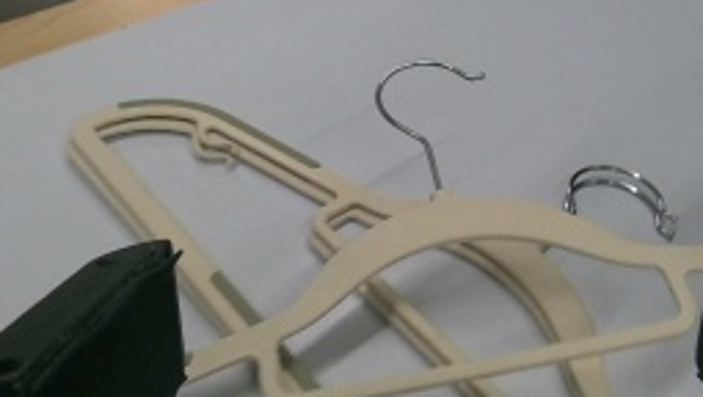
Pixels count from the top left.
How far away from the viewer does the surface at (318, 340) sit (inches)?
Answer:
9.5 in
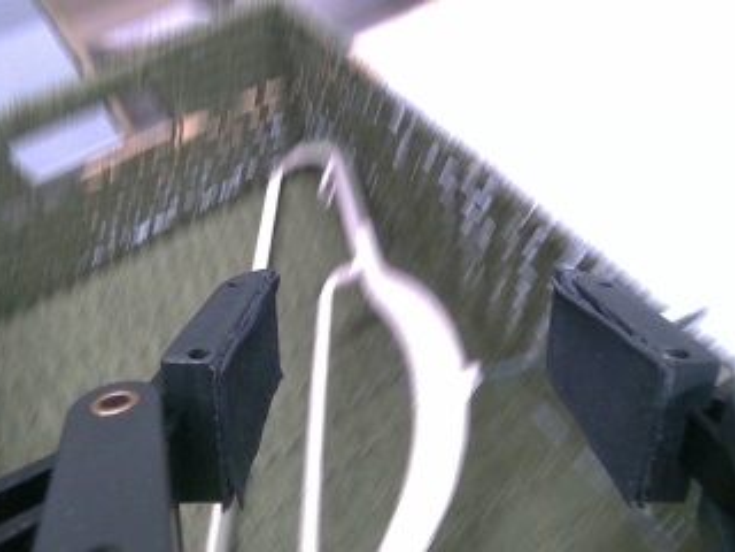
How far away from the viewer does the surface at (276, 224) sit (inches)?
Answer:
13.2 in
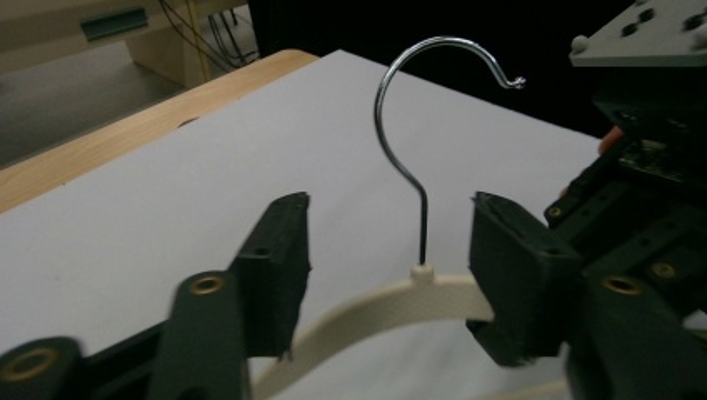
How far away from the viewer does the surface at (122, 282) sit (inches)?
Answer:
9.8 in
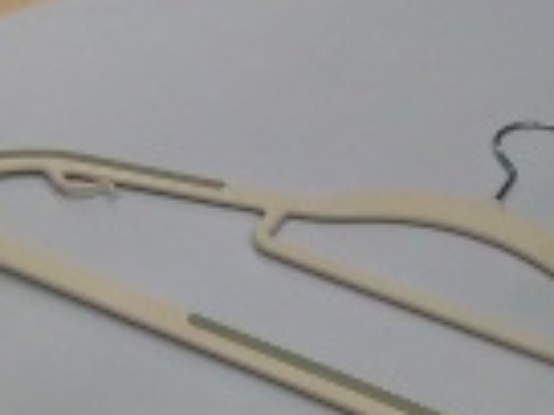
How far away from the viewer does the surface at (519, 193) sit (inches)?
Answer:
15.0 in
